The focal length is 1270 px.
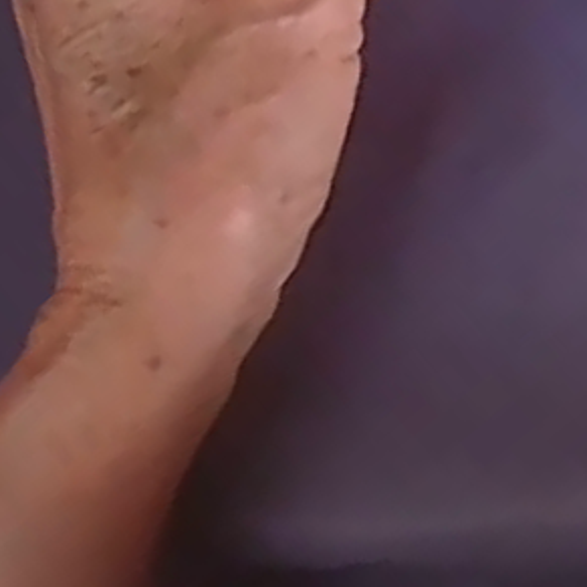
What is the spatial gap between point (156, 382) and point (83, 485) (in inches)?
0.88

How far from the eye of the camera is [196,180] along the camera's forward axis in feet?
0.713

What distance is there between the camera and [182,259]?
0.715 feet

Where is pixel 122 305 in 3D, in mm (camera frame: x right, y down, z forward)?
(-30, 2, 218)

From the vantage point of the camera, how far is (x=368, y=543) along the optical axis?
28.3 cm

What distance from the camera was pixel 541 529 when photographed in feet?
0.933

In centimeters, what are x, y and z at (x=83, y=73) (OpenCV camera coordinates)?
(-3.8, -3.9, 22.6)

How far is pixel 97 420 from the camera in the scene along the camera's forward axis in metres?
0.219

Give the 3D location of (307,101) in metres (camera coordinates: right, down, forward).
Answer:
(0.002, -0.034, 0.226)

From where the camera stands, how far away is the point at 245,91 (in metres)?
0.221

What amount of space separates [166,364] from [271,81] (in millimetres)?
52

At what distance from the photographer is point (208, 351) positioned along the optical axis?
0.729 feet

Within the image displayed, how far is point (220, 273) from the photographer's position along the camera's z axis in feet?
0.721

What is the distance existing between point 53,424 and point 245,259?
44mm

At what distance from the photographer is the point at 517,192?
292 mm
